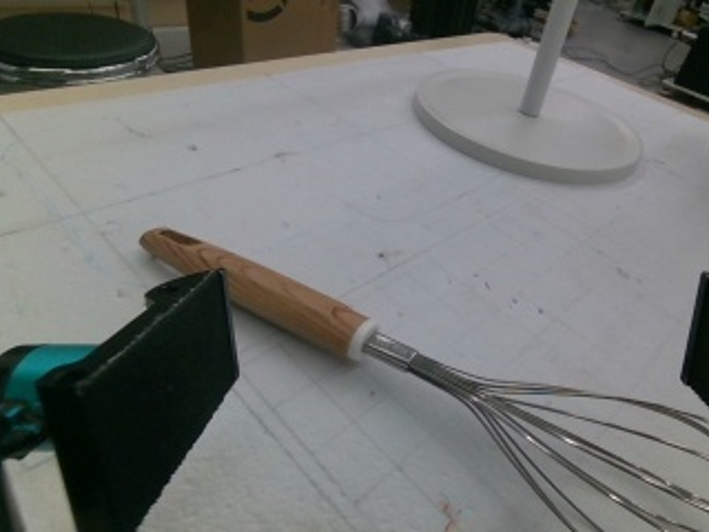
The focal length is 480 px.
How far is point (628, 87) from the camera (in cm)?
62.1
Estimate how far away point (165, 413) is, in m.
0.071
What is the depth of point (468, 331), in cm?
23.0
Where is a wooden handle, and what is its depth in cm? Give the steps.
Location: (269, 293)
Edges: (246, 306), (265, 268)
Size in pixels = √((265 − 246)² + (306 − 268)²) = 42 px
Actual size ≈ 1.8 cm
Depth = focal length × actual size / size in pixels = 480 × 1.8 / 42 = 20.6 cm
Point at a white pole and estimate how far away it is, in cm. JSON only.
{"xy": [555, 32], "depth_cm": 39.3}
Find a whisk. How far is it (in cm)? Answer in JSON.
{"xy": [597, 482], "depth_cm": 17.9}
